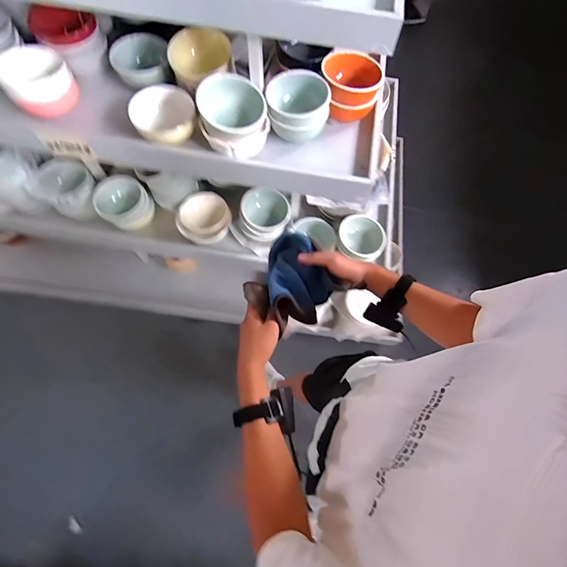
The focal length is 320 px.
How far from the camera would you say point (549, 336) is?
0.22 m

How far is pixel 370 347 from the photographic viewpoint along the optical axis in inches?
56.79

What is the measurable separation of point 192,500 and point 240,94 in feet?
5.19

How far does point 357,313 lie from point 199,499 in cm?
107.9

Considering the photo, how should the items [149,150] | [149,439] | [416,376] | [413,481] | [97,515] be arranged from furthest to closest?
[149,439]
[97,515]
[149,150]
[416,376]
[413,481]

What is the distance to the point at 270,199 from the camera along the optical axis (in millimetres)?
1067

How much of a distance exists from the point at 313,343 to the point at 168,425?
0.85m

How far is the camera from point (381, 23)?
553mm

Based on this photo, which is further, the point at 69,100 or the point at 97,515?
the point at 97,515

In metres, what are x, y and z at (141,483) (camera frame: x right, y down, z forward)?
(-0.629, 0.895, 1.466)

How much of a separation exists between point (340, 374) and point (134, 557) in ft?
4.03

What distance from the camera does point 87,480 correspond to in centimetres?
148.5

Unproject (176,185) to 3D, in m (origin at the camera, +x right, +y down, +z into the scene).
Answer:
(-0.362, -0.332, 1.119)

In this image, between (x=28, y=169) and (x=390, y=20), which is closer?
(x=390, y=20)

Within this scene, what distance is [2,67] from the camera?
798mm

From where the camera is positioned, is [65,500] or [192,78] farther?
[65,500]

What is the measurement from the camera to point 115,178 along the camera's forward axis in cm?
107.1

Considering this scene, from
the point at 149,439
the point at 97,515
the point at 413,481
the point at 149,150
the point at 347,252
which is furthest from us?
the point at 149,439

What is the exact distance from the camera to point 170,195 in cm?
110.6

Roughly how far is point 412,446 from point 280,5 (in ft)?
2.35

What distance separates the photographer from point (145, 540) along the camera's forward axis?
4.310 ft

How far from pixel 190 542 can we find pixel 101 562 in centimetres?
31.8

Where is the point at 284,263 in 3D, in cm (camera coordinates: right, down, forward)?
(0.3, -3.6, 58.2)
